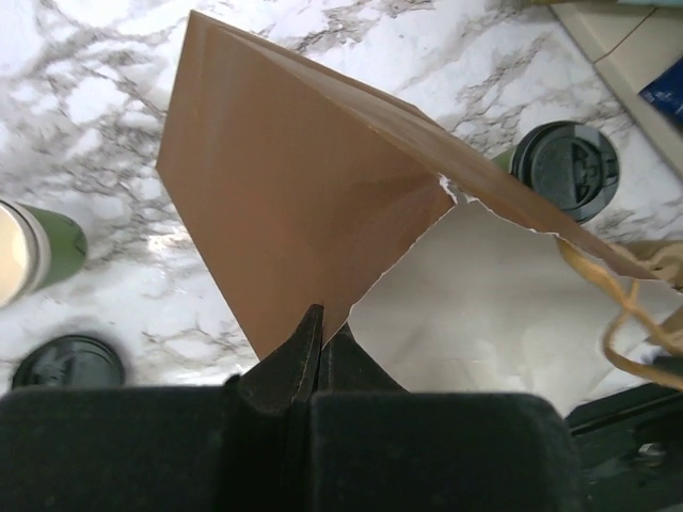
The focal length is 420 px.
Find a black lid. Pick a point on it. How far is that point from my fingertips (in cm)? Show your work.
Where the fingertips would meet: pixel (326, 313), depth ~ 14.9 cm
Black lid: pixel (566, 160), depth ~ 34.0 cm
Ahead = object depth - fingertip depth = 34.0 - 14.9 = 19.1 cm
Right of the fingertips ~ 18.8 cm
Down from the fingertips ~ -10.1 cm
Total distance = sqrt(ahead**2 + right**2 + down**2) = sqrt(19.1**2 + 18.8**2 + (-10.1)**2) = 28.6 cm
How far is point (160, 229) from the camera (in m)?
0.418
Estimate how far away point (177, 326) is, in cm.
42.7
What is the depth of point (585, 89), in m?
0.465
